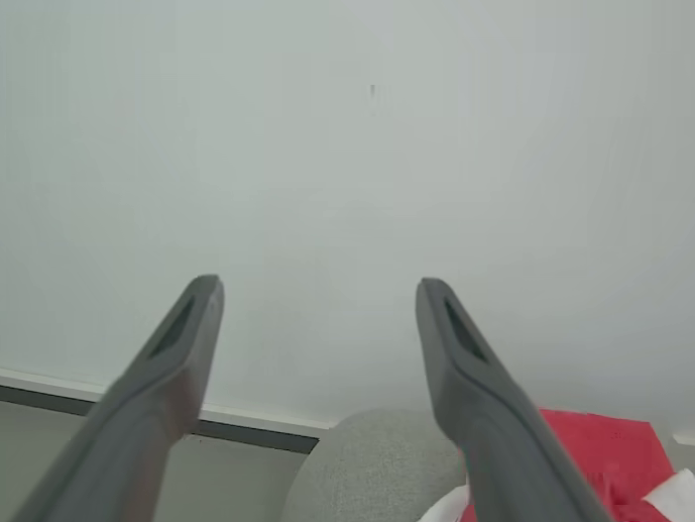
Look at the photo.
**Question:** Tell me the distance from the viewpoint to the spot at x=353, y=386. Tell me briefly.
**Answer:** Maybe 0.751 m.

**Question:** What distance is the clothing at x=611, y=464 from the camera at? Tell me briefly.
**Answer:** About 0.338 m.

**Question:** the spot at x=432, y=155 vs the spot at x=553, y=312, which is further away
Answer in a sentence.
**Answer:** The spot at x=553, y=312 is further away.

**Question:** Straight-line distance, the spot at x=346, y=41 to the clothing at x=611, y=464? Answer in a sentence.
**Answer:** I'd say 0.457 m.

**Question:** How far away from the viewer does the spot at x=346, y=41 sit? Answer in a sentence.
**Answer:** The depth is 0.526 m.

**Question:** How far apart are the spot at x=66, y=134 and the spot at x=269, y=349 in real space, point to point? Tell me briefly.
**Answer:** Roughly 0.393 m.

